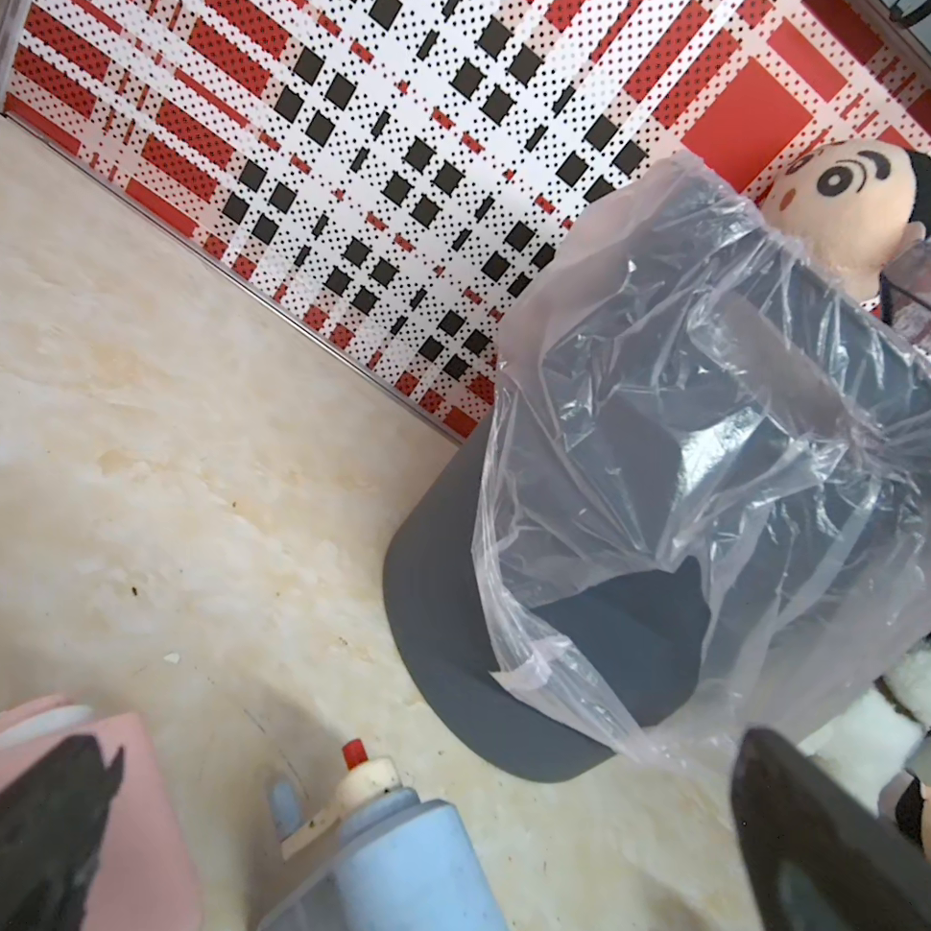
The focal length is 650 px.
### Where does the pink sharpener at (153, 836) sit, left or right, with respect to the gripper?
Left.

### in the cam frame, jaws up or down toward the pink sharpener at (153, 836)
Down.

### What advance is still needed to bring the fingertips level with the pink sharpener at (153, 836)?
4.8 centimeters.

